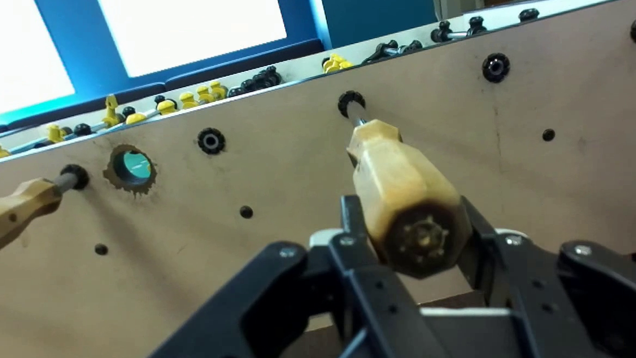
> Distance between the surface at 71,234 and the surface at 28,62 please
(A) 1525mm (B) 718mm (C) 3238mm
C
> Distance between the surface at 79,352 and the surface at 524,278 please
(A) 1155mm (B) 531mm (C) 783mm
B
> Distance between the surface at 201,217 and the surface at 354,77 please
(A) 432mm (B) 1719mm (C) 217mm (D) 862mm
C
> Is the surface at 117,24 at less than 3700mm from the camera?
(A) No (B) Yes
B
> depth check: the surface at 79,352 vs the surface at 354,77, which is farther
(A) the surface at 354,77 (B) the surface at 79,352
B
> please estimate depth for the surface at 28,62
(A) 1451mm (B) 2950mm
B
